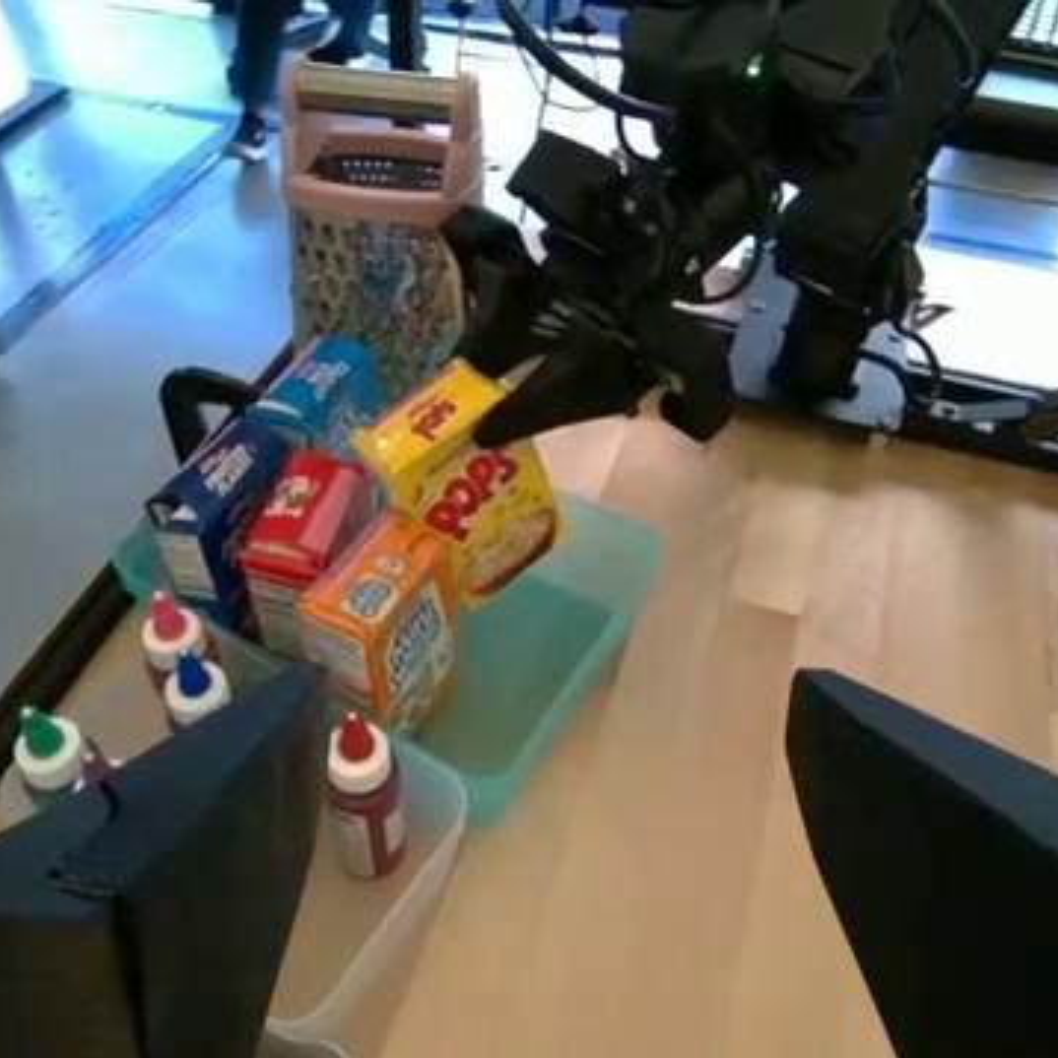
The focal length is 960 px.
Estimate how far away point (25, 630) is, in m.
1.622
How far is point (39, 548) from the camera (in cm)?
175.7
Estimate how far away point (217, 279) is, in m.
2.383
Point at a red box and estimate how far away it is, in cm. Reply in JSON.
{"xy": [317, 512], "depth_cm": 45.9}
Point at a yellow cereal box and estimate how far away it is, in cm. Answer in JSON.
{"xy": [474, 489], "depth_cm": 47.7}
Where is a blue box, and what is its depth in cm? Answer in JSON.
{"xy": [317, 403], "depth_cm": 51.7}
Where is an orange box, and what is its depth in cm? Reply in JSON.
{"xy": [382, 601], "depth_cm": 42.7}
